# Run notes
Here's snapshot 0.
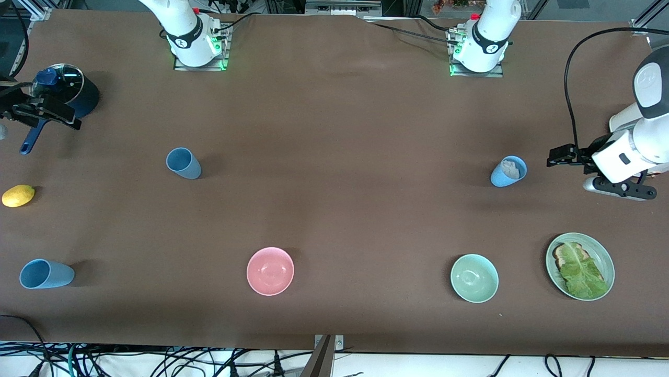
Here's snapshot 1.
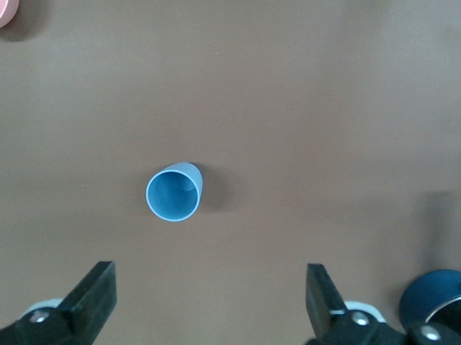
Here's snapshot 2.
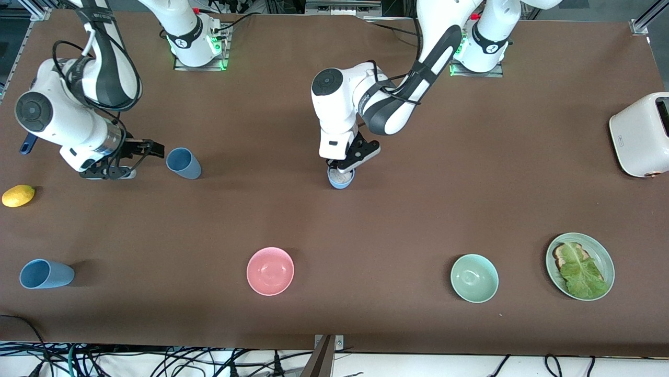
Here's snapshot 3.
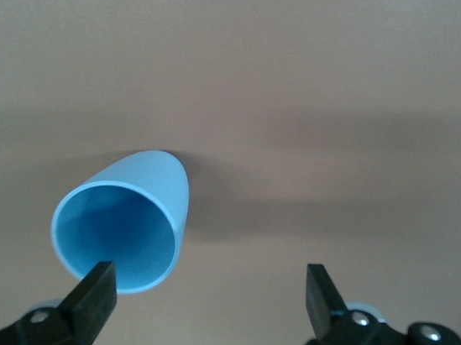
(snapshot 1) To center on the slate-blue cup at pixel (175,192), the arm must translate left.
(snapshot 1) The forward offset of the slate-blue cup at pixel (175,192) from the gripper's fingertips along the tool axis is 38.1 cm.
